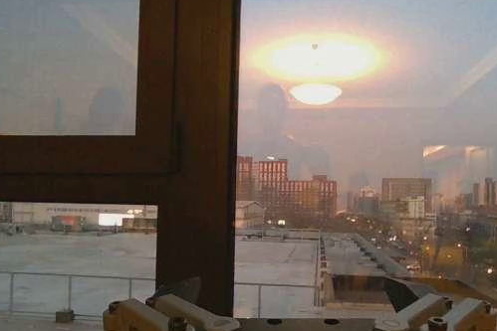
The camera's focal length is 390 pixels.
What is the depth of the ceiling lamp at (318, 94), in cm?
55.4
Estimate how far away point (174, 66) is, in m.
0.512
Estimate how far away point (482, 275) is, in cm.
57.6
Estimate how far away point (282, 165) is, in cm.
56.5
